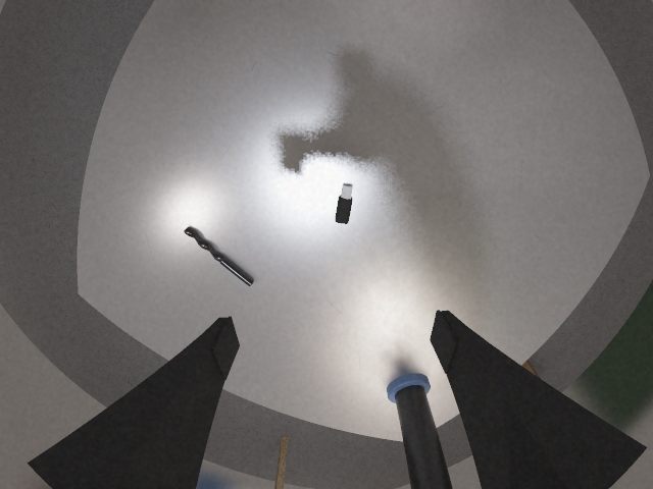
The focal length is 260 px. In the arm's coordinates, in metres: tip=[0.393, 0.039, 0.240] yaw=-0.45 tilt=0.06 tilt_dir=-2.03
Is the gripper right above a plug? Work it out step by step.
Plug: at (344, 205)
Spot straight below the gripper: (330, 201)
Offset right in the image ≈ 0.017 m
Offset up in the image ≈ -0.002 m
Image right, in the arm's axes = (cos(yaw), sin(yaw)) = (cos(-0.45), sin(-0.45)) = (0.900, -0.435)
Image up, in the arm's axes = (-sin(yaw), cos(yaw)) = (0.435, 0.900)
Move = offset right × image right + offset up × image up = 0.017 × (0.900, -0.435) + (-0.002) × (0.435, 0.900) = (0.014, -0.009) m
New position = tip + move = (0.393, 0.039) + (0.014, -0.009) = (0.407, 0.030) m
Distance to move = √(0.014² + (-0.009)²) = 0.017 m
Lined up (within 0.02 m)? 0.017 < 0.02, so yes
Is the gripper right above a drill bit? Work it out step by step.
Drill bit: at (220, 258)
Spot straight below the gripper: (330, 201)
Offset right in the image ≈ -0.151 m
Offset up in the image ≈ -0.070 m
Image right, in the arm's axes = (cos(yaw), sin(yaw)) = (cos(-0.45), sin(-0.45)) = (0.900, -0.435)
Image up, in the arm's axes = (-sin(yaw), cos(yaw)) = (0.435, 0.900)
Move = offset right × image right + offset up × image up = -0.151 × (0.900, -0.435) + (-0.070) × (0.435, 0.900) = (-0.166, 0.003) m
New position = tip + move = (0.393, 0.039) + (-0.166, 0.003) = (0.227, 0.042) m
Distance to move = √((-0.166)² + 0.003²) = 0.166 m
Lined up (within 0.02 m)? 0.166 ≥ 0.02, so no
